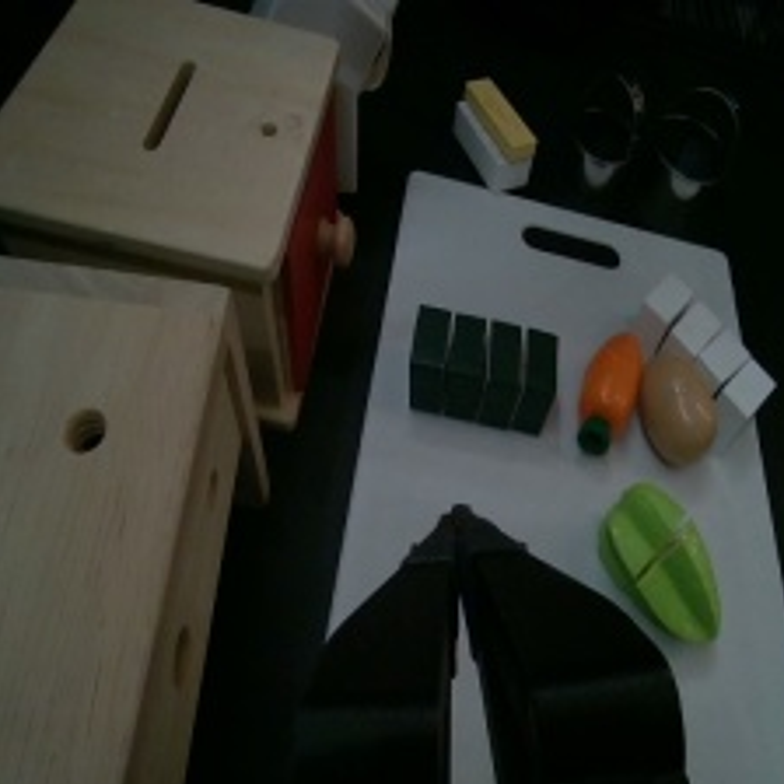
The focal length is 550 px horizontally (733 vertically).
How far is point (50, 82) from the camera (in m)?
0.267
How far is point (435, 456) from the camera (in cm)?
32.9
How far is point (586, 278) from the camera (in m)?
0.404
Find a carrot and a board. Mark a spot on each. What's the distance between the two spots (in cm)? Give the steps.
Carrot: at (610, 386), depth: about 32.6 cm
Board: at (523, 456), depth: about 33.7 cm
Gap across the image: about 6.0 cm
Depth gap = 33.7 - 32.6 = 1.1 cm
Straight-line distance = sqrt(gap across the image^2 + depth gap^2) = sqrt(6.0^2 + 1.1^2) = 6.1 cm
